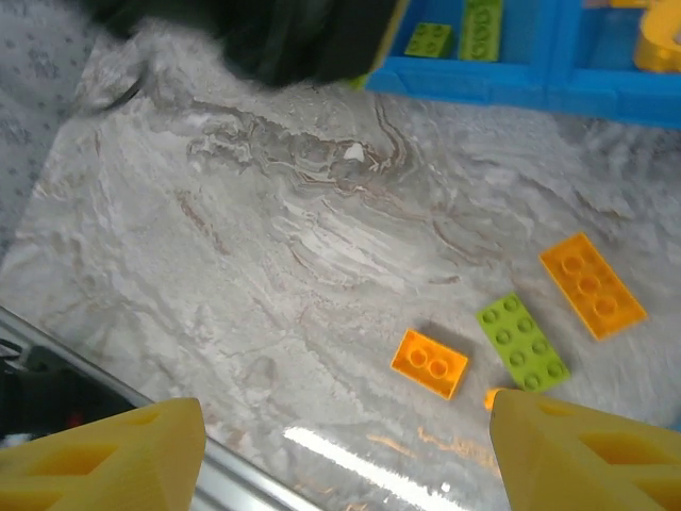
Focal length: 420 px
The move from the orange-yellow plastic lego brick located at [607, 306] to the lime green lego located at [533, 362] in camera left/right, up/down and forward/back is 4.1 cm left, 3.8 cm down and 1.1 cm forward.
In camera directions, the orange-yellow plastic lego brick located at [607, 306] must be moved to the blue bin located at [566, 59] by 2.6 cm left, 15.2 cm up and 0.3 cm back.
